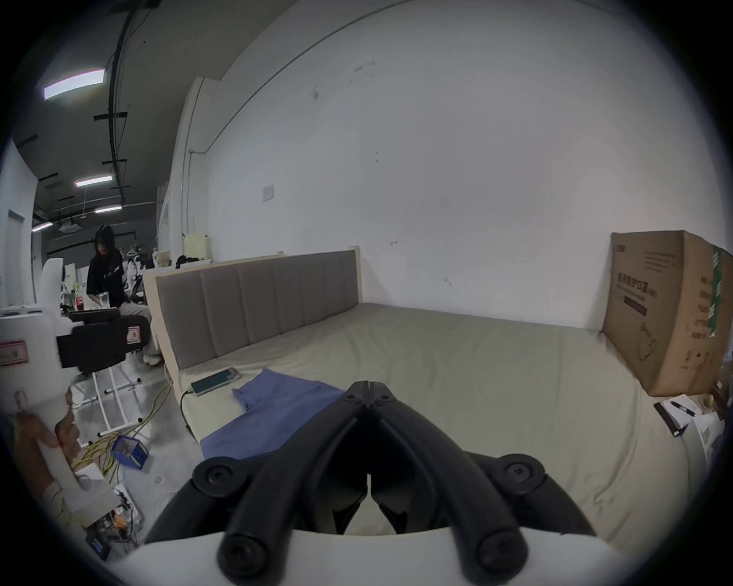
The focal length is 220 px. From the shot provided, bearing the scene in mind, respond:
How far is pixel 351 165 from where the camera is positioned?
1.332 m

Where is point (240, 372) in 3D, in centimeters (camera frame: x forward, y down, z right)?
(61.3, 26.2, -41.7)

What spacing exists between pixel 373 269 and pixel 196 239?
342.3 centimetres

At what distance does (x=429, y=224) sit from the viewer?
114.4 centimetres

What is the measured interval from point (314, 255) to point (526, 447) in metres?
1.133

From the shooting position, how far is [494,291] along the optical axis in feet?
3.317

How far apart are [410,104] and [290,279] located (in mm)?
1278

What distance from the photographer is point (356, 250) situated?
142.0cm

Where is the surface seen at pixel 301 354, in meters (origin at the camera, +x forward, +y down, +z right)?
(0.754, 0.222, -0.236)

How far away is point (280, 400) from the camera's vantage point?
489mm

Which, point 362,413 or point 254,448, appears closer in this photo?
point 362,413

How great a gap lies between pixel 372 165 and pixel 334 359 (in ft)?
3.919

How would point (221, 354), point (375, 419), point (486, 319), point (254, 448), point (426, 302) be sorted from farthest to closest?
1. point (426, 302)
2. point (486, 319)
3. point (221, 354)
4. point (254, 448)
5. point (375, 419)

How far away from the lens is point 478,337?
2.618ft

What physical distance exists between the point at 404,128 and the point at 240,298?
1303 mm

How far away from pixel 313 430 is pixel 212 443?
476 millimetres

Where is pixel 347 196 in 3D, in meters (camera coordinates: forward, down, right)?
(1.406, -0.671, -0.126)

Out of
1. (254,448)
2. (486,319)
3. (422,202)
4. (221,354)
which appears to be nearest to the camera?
(254,448)

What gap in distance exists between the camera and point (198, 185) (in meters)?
3.042

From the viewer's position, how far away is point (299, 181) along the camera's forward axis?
64.35 inches

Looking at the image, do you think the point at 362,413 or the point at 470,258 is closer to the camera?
the point at 362,413

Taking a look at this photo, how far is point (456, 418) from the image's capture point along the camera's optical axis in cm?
40.8
